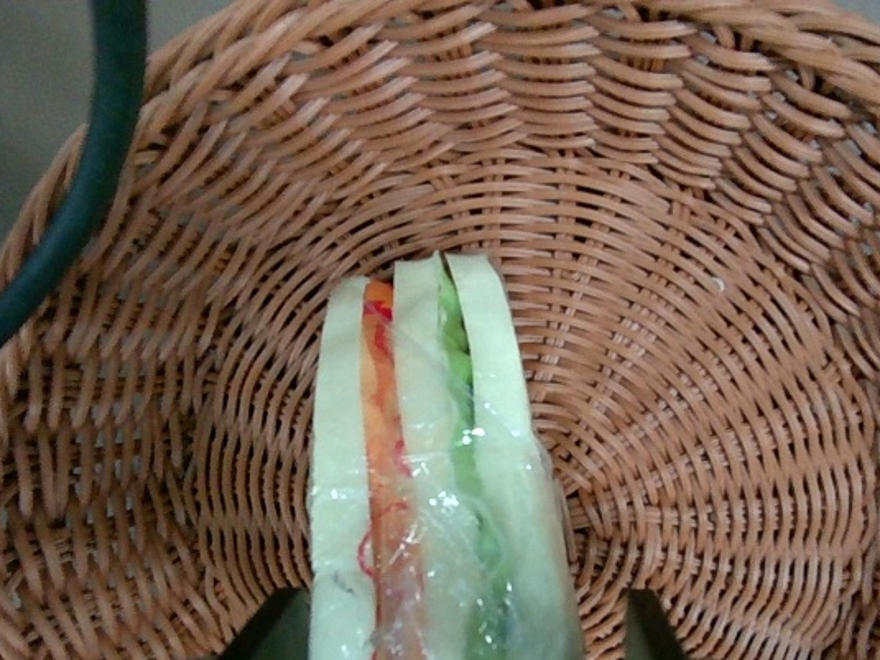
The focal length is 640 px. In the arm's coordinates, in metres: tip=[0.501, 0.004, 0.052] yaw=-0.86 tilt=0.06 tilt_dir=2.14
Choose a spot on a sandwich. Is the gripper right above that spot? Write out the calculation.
Sandwich: pixel (433, 543)
Going straight down, the gripper lands at: (470, 607)
Gap right in the picture ~ -0.003 m
Gap up in the picture ~ 0.030 m
Picture right, in the arm's axes = (cos(yaw), sin(yaw)) = (cos(-0.86), sin(-0.86)) = (0.652, -0.758)
Picture up, in the arm's axes = (-sin(yaw), cos(yaw)) = (0.758, 0.652)
Move = gap right * picture right + gap up * picture up = -0.003 * (0.652, -0.758) + 0.030 * (0.758, 0.652) = (0.021, 0.022) m
Goal = tip + move = (0.501, 0.004) + (0.021, 0.022) = (0.522, 0.026) m
Distance to move = sqrt(0.021**2 + 0.022**2) = 0.030 m
Lined up (within 0.02 m)? 0.030 >= 0.02, so no
